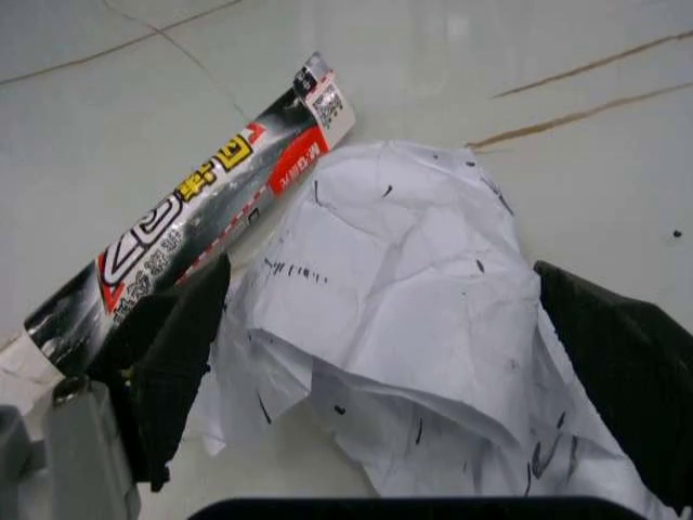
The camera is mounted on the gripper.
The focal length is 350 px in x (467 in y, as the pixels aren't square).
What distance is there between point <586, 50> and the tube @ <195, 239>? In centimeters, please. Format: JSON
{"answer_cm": 23.4}
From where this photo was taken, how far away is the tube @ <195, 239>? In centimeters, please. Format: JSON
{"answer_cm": 17.1}
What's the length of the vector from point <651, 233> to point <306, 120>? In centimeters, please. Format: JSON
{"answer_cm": 16.5}
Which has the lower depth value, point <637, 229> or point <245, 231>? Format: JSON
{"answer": "point <637, 229>"}
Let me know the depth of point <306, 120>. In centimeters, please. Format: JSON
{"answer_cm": 19.8}
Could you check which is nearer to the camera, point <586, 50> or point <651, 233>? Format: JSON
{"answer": "point <651, 233>"}
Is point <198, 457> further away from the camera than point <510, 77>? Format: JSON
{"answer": false}
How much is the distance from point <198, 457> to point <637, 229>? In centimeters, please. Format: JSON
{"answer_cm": 18.6}
